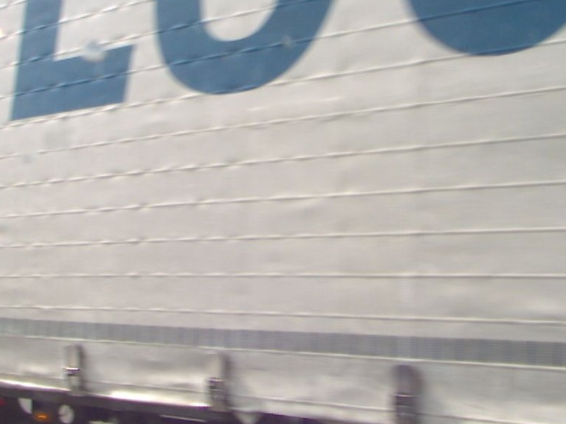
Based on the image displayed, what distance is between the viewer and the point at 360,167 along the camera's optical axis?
1.89 metres

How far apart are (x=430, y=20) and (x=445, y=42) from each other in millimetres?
66

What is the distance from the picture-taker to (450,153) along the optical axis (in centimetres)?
181

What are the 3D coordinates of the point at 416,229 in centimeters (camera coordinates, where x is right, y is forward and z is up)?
(32, 181, -4)

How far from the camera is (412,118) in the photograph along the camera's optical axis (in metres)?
1.87

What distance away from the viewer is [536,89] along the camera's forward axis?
1673mm

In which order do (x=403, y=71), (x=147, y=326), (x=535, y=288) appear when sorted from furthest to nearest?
1. (x=147, y=326)
2. (x=403, y=71)
3. (x=535, y=288)

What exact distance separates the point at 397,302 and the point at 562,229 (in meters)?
0.40

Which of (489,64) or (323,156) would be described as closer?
(489,64)

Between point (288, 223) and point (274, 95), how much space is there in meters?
0.34

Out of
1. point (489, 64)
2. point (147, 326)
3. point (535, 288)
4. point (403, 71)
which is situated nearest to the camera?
point (535, 288)

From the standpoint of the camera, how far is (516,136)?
68.7 inches

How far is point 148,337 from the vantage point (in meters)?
2.05

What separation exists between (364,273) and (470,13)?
637 mm

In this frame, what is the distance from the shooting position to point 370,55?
192 centimetres

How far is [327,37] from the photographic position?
194cm

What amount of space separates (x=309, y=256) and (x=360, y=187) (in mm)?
222

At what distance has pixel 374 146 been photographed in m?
1.89

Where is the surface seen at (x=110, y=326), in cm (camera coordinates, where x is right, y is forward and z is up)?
(-51, 211, -33)

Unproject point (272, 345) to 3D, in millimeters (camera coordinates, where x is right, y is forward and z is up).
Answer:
(-28, 1900, -337)

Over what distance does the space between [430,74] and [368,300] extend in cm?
55

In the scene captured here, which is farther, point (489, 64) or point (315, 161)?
point (315, 161)

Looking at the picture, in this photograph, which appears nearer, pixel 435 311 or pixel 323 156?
pixel 435 311
